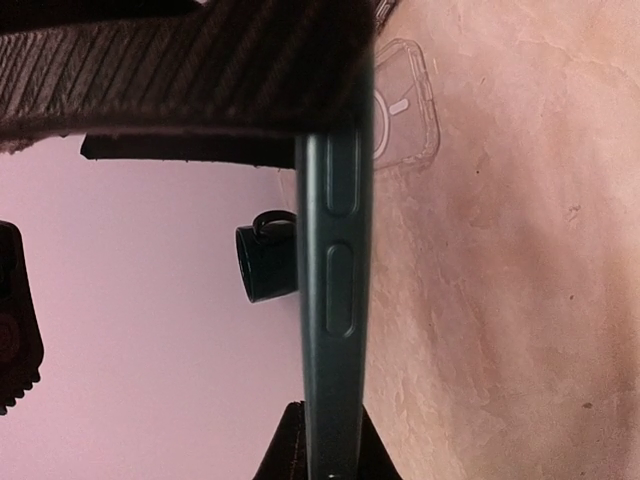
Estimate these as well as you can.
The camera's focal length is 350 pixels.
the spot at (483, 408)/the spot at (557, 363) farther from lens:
The spot at (483, 408).
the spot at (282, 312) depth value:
51 cm.
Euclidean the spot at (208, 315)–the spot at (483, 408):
40 cm.
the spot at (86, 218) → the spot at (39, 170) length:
14 cm.
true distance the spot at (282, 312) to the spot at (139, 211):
27 cm.
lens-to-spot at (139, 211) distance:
49 cm.
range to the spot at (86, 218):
46 cm.
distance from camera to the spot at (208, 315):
48 cm.
